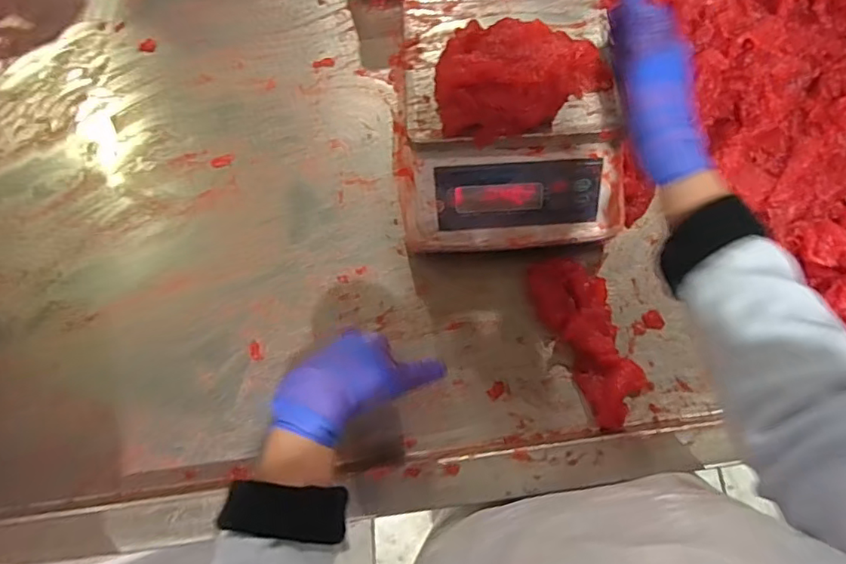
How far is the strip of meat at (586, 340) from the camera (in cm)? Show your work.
Endpoints: (538, 262), (622, 429)
Physical size ≈ 19.3 cm
Size in pixels = √((622 - 538)² + (429 - 262)²) = 187 px
Focal length ≈ 550 px
Depth = focal length · physical size / size in pixels = 550 · 19.3 / 187 = 56.8 cm
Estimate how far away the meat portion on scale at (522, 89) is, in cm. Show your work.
Endpoints: (434, 81), (611, 81)
Physical size ≈ 15.9 cm
Size in pixels = 611 - 434 = 177 px
Depth = focal length · physical size / size in pixels = 550 · 15.9 / 177 = 49.4 cm
